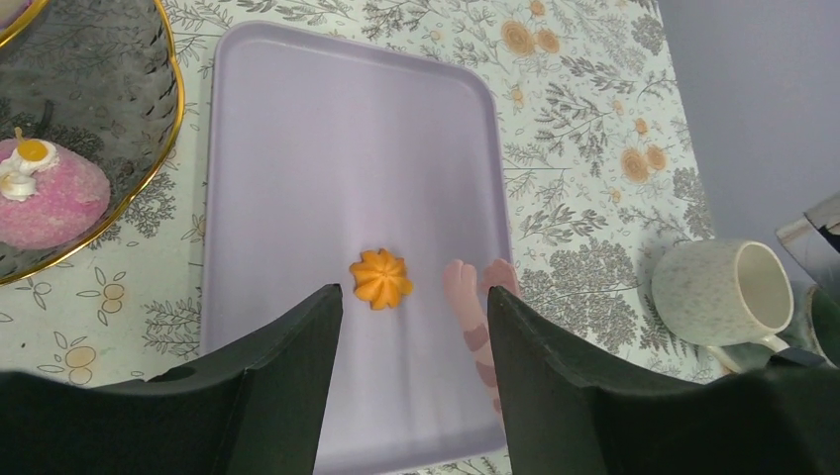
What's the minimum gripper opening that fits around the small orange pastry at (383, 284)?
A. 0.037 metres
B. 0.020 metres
A. 0.037 metres
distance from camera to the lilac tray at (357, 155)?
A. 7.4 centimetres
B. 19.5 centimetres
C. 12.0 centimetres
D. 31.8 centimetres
D. 31.8 centimetres
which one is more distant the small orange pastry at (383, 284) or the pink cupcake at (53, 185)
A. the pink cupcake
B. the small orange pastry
B. the small orange pastry
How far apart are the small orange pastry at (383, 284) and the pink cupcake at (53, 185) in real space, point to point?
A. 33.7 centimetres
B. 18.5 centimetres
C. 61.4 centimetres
B. 18.5 centimetres
